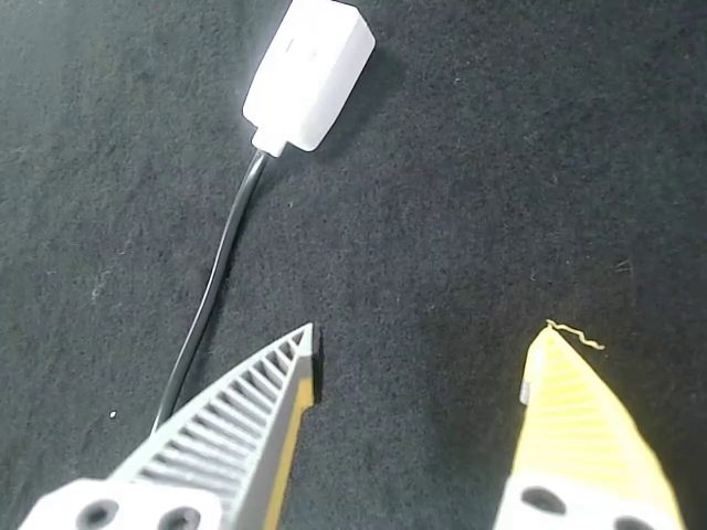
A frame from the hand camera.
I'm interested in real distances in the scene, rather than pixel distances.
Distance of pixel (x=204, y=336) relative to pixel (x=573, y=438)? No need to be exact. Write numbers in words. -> one hundred thirty-four millimetres
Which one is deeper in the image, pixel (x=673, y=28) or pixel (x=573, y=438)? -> pixel (x=673, y=28)
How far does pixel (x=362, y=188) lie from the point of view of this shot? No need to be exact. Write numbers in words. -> one hundred eighty-two millimetres
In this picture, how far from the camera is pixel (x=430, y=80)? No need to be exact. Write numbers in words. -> one hundred eighty-three millimetres
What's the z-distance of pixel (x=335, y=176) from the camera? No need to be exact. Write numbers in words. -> one hundred eighty-seven millimetres
